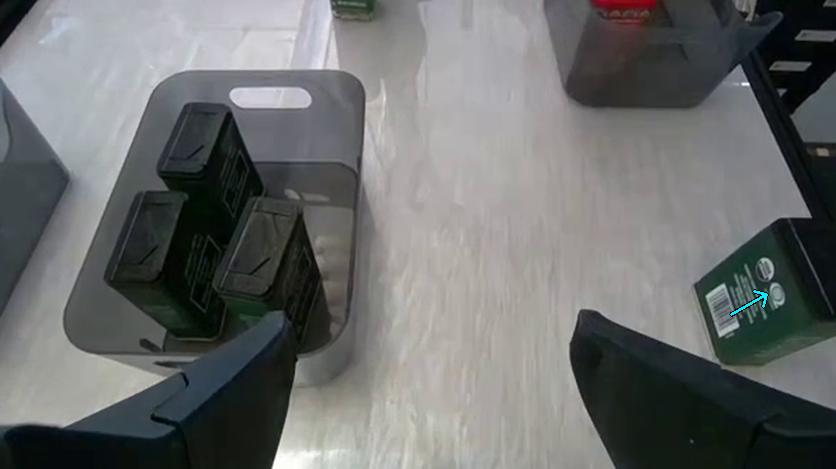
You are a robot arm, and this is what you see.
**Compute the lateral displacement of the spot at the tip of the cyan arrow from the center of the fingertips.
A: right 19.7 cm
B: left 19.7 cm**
A

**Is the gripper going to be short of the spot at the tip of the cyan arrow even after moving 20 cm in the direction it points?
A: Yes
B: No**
B

